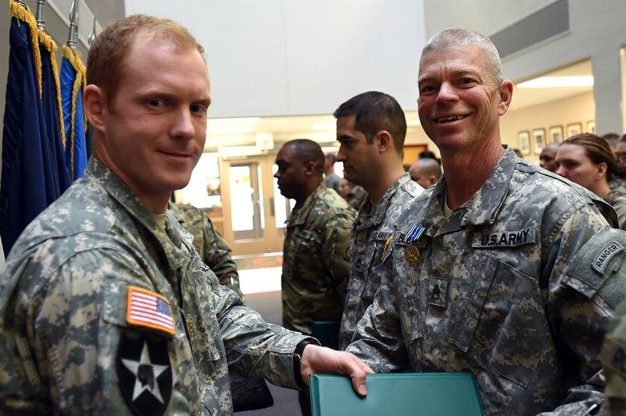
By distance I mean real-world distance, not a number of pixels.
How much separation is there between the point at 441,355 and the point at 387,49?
783 cm

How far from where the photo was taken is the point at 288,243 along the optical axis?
11.5 ft

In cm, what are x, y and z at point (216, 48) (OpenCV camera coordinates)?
(-147, -244, 806)

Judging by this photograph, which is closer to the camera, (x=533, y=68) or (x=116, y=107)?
(x=116, y=107)

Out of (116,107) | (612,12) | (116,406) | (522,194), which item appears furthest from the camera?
(612,12)

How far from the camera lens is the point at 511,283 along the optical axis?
1.32 meters

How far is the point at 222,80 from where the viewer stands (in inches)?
321

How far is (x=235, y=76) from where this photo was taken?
26.9 ft

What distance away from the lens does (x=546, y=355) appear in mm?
1275

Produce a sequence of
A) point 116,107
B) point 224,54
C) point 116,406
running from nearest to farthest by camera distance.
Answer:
point 116,406 → point 116,107 → point 224,54

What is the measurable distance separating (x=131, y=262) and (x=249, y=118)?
7.78 meters

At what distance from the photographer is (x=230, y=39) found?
812 centimetres

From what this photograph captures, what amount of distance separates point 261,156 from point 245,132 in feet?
3.37

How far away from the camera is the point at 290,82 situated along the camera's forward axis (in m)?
8.38

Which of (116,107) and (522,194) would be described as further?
(522,194)

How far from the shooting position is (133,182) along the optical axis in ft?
4.05

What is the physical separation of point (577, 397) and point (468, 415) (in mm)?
246

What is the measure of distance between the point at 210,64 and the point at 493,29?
411 centimetres

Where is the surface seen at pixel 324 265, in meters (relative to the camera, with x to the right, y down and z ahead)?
(0.07, 0.36, 3.32)

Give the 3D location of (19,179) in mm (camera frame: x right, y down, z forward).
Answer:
(-1185, -117, 2163)

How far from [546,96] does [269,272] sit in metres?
5.35

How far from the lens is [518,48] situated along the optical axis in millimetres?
6715

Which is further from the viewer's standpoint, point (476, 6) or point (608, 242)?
point (476, 6)
